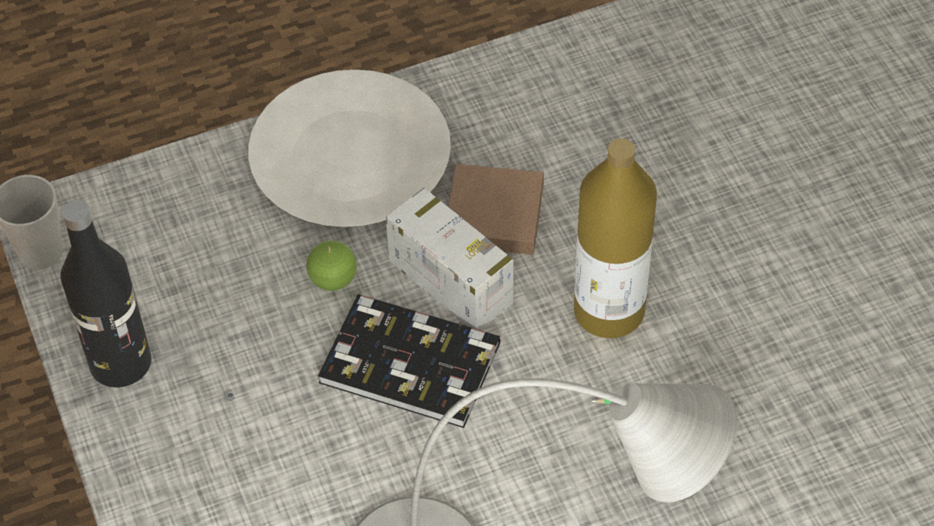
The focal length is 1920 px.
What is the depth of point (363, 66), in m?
3.471
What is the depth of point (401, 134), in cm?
253.8
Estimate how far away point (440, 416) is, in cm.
227.7
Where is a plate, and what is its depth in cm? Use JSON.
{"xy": [348, 147], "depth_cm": 252.7}
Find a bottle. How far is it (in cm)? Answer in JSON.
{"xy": [103, 303], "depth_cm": 217.8}
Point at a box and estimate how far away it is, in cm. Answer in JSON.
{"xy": [499, 204], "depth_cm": 243.7}
